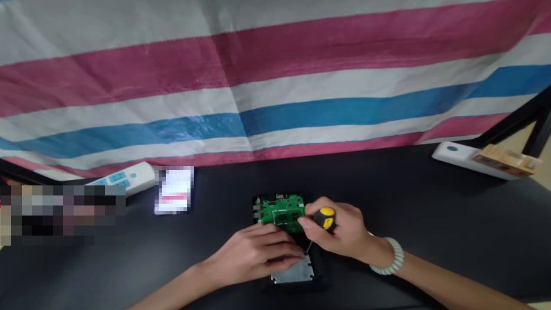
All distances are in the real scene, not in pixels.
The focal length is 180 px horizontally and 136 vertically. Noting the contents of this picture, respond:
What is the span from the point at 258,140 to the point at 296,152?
10.9 cm

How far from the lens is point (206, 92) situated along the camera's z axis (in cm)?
30.7

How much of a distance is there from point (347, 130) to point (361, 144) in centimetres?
9.4

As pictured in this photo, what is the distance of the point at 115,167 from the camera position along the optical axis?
45.2 centimetres

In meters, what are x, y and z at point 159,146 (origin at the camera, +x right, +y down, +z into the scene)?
(-0.262, -0.024, 0.417)

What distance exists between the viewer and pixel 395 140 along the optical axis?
1.567 ft

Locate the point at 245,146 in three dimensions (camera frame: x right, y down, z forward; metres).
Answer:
(-0.070, -0.024, 0.433)

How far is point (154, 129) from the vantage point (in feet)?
1.195

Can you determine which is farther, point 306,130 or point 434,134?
point 434,134

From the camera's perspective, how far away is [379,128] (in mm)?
410

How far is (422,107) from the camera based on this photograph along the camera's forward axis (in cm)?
38.3

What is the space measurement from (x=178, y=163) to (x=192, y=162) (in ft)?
0.127

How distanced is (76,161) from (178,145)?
24.7 centimetres

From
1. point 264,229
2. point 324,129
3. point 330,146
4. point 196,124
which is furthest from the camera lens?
point 330,146

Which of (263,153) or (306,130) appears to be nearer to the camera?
(306,130)

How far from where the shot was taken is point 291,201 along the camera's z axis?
0.363 meters

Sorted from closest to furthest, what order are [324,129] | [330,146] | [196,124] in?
[196,124] → [324,129] → [330,146]

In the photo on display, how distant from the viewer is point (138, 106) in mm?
313

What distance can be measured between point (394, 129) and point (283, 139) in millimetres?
243

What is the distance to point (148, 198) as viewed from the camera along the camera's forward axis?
0.401 metres

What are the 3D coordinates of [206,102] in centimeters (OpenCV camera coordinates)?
(-11.4, -11.3, 32.2)

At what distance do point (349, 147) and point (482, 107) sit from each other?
0.319 meters

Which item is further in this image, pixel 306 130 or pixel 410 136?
pixel 410 136
